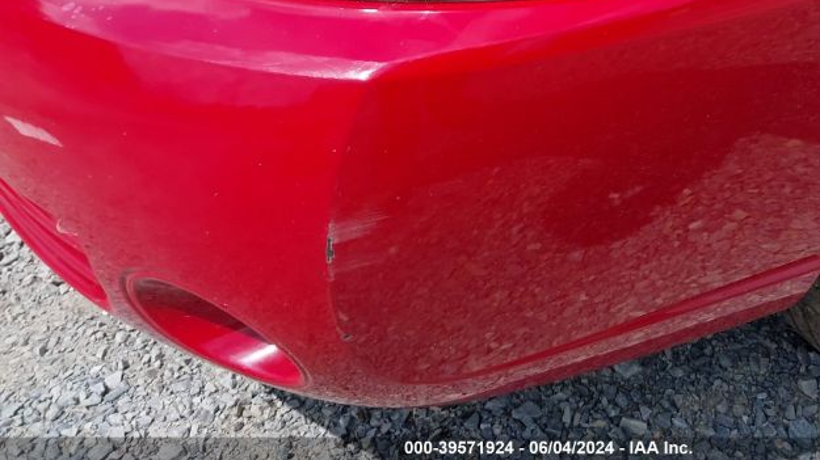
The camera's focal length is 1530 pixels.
**So how far away from us is the fog light opening at (213, 333) in this picture (meters)? Digits only.**
1.286

**Depth of point (371, 161) from the viewer (meters)? Digits only.**
1.069

**Find the real distance, not the image one, between the fog light opening at (213, 333) and point (474, 292). (Unit: meters) Digits only.**
0.261

**Determine whether point (379, 341) is located at a distance greater than 2 meters from the camera.**
No.

**Point (474, 292) — depth (meters)? Digits only.**
1.166

